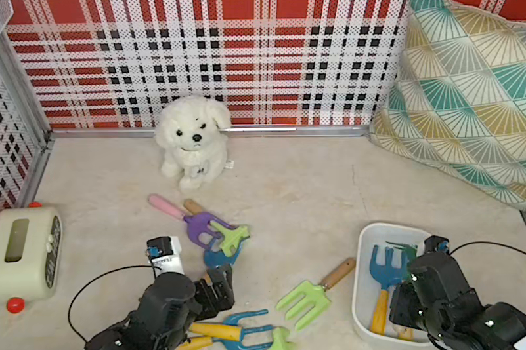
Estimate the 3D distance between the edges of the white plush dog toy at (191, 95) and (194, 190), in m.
0.22
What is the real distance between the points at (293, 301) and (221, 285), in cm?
24.6
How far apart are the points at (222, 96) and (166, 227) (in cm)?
37.8
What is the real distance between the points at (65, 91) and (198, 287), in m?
0.72
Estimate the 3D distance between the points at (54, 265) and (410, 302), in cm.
68.2
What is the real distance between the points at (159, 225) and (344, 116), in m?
0.57
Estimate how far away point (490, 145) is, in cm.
97.2
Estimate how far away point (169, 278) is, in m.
0.66
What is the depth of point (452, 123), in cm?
99.3
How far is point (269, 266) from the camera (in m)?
0.99
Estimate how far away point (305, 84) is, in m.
1.20
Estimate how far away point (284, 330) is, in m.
0.90
